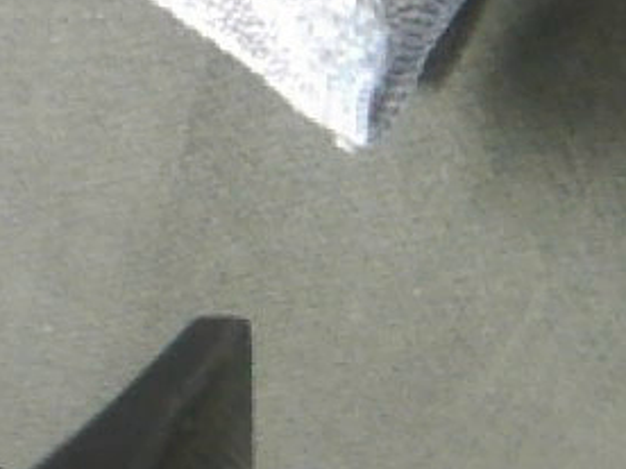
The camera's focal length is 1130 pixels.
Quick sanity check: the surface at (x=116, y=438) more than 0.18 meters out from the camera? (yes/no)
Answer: no
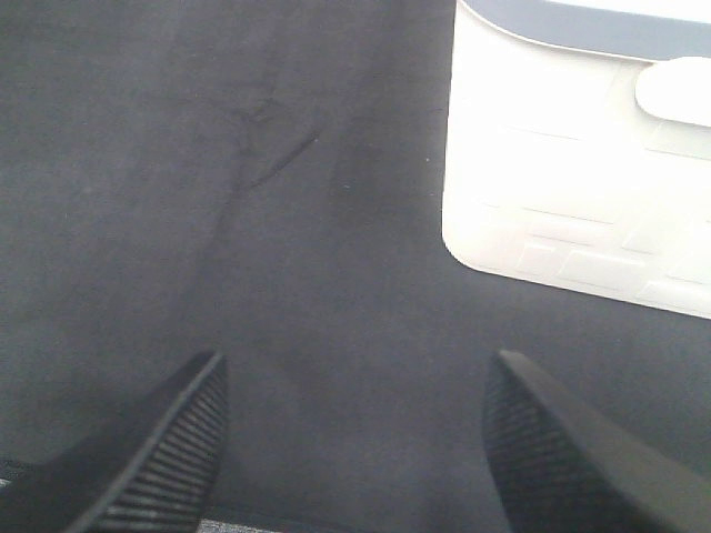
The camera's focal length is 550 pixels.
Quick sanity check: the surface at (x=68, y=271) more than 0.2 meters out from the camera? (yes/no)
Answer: yes
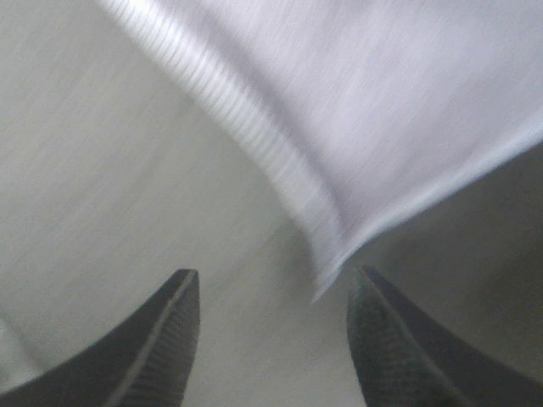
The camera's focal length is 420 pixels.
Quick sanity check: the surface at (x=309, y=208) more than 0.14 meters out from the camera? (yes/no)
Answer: yes
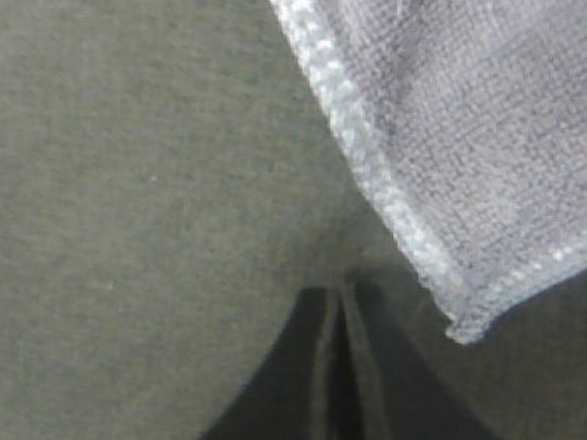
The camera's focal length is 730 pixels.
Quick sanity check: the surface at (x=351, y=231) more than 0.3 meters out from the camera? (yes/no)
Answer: no
